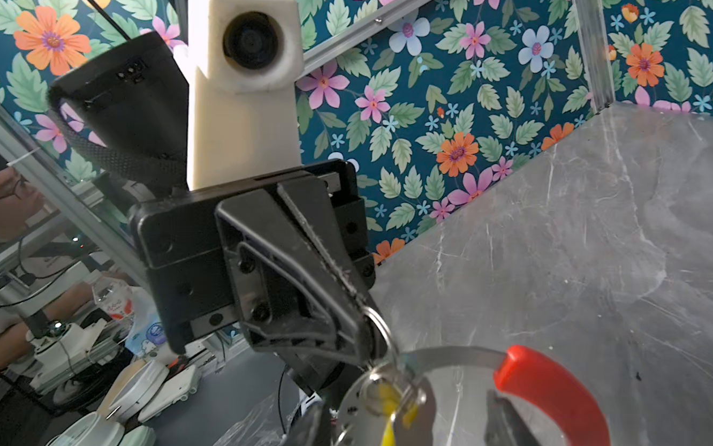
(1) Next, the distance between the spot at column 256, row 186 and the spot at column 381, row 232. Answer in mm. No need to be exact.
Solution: 680 millimetres
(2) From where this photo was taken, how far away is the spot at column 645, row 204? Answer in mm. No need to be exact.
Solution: 499 millimetres
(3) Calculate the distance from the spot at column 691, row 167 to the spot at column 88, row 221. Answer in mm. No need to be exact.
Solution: 993 millimetres
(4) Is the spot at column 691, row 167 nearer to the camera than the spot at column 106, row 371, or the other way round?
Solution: the spot at column 691, row 167
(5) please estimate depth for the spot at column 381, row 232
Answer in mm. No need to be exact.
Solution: 832 millimetres
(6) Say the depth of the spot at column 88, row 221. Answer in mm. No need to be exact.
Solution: 682 millimetres
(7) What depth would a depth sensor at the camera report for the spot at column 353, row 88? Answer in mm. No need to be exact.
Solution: 707 millimetres
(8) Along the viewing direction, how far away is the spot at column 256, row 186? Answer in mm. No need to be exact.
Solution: 162 millimetres
